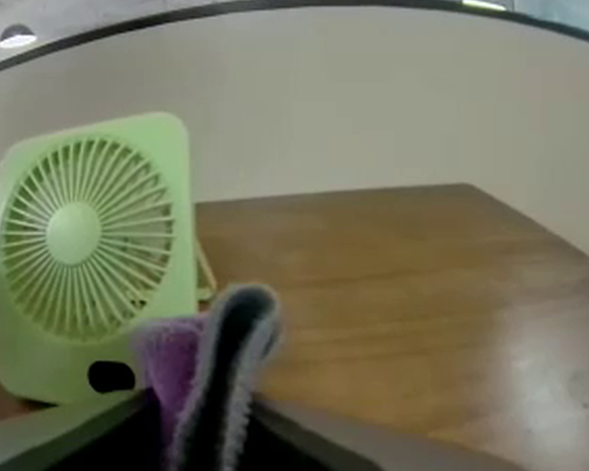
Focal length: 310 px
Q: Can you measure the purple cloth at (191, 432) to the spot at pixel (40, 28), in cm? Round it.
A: 650 centimetres
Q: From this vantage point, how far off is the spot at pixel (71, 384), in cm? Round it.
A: 13 centimetres
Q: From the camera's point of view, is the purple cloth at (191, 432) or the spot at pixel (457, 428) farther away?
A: The spot at pixel (457, 428)
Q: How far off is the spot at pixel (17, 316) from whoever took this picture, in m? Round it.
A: 0.13 metres
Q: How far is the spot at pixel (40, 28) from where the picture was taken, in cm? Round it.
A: 355 centimetres
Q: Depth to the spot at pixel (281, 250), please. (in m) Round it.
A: 0.32 metres
